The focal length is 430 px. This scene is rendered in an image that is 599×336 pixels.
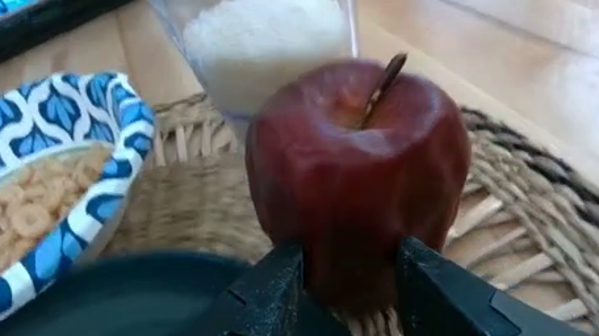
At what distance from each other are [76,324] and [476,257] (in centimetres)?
14.7

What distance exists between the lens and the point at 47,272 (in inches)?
5.82

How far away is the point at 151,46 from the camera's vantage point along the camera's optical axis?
37.8 cm

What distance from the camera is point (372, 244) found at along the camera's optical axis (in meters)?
0.103

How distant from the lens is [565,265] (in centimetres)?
13.8

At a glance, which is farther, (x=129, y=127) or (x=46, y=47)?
(x=46, y=47)

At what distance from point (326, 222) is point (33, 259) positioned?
111 millimetres

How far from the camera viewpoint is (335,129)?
108 mm

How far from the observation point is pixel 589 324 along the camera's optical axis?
123 mm

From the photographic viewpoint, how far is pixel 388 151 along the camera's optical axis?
0.099m

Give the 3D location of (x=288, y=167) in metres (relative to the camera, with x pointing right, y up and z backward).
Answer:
(-0.003, 0.000, -0.103)

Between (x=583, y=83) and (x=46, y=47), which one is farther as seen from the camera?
(x=46, y=47)

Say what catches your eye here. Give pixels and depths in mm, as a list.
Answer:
- small red fruit (357, 177): 98 mm

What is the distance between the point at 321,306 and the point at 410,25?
219 mm

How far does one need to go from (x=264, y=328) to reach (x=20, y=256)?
18.2cm

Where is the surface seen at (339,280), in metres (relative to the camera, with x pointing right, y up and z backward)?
(0.010, -0.029, -0.110)

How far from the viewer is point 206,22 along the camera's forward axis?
6.11 inches
